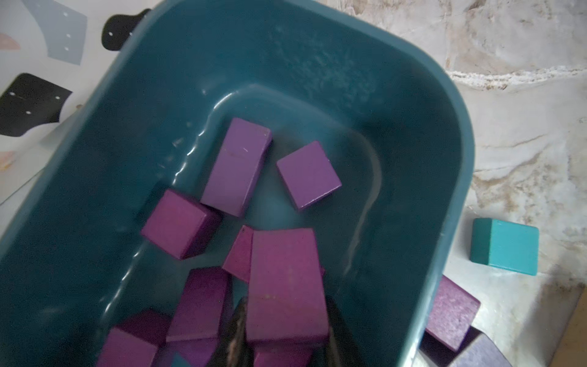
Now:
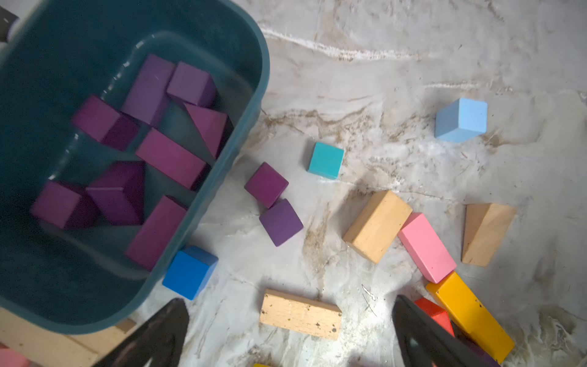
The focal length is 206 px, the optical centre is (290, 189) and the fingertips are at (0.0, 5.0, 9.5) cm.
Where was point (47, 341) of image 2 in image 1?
out of view
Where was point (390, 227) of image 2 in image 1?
out of view
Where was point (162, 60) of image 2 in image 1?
[251, 125]
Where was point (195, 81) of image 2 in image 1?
[316, 161]
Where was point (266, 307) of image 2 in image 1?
out of view
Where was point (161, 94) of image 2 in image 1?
[253, 173]
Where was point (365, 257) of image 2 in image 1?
out of view
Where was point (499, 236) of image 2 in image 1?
out of view
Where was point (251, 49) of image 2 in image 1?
[396, 101]
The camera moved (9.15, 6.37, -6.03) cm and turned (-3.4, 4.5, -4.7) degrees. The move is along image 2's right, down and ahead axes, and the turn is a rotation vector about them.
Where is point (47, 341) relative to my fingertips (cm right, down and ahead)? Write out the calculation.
In image 1: out of view, so can't triangulate
Estimated depth ≈ 16.7 cm
Right of the camera ≈ -19.8 cm
Down from the camera ≈ 11.6 cm
Offset = (right, down, depth) - fingertips = (-19.8, 11.6, 16.7) - (0.0, 5.0, 9.5) = (-19.8, 6.6, 7.2) cm
Between the fingers? no
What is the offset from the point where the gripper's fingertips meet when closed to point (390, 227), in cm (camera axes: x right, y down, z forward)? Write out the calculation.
In image 1: out of view, so can't triangulate
Estimated depth ≈ 18.6 cm
Right of the camera ≈ 9.1 cm
Down from the camera ≈ 3.2 cm
Offset = (right, down, depth) - fingertips = (9.1, 3.2, 18.6) - (0.0, 5.0, 9.5) = (9.1, -1.8, 9.1) cm
Between the fingers? no
